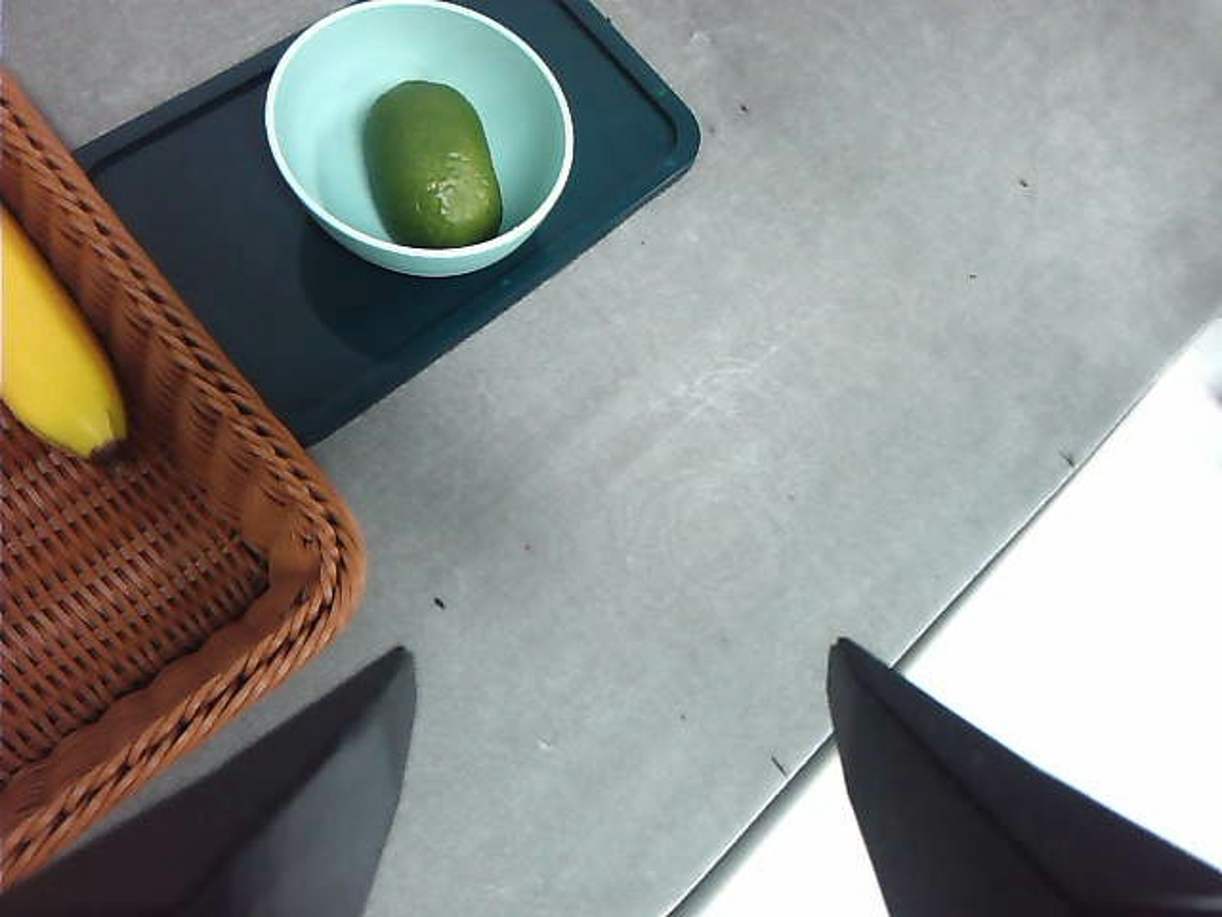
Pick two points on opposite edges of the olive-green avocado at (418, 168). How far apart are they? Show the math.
Real size ~ 5.4 cm
Opposite edges: (369, 181), (489, 150)
Apparent size = sqrt((489 - 369)**2 + (181 - 150)**2) = 124 px
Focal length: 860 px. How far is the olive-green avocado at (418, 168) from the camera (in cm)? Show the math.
Depth = focal length * real size / apparent size = 860 * 5.4 / 124 = 37.5 cm
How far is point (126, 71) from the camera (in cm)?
39.5
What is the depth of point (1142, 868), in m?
0.070
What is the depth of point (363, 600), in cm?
35.4
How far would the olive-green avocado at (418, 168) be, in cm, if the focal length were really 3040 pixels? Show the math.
Depth = focal length * real size / apparent size = 3040 * 5.4 / 124 = 132.4 cm
